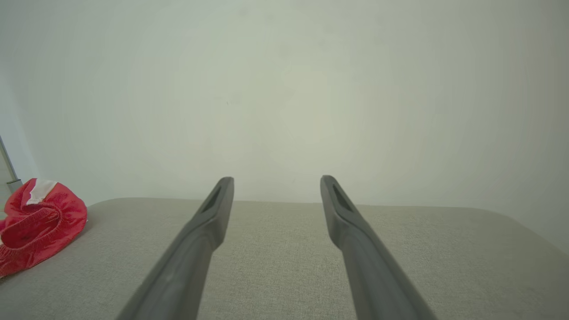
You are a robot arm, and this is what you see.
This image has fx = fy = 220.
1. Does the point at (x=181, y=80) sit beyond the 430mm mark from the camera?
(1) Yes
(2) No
(1) Yes
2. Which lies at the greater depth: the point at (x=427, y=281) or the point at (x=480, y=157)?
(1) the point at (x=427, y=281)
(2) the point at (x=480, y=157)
(2) the point at (x=480, y=157)
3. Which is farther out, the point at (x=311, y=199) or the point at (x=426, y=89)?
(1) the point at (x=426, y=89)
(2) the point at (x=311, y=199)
(2) the point at (x=311, y=199)
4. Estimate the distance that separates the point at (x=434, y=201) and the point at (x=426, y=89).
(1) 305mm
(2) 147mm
(1) 305mm
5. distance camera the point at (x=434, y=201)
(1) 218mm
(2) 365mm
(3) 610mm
(3) 610mm
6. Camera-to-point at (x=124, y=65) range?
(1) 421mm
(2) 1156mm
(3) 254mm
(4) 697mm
(4) 697mm
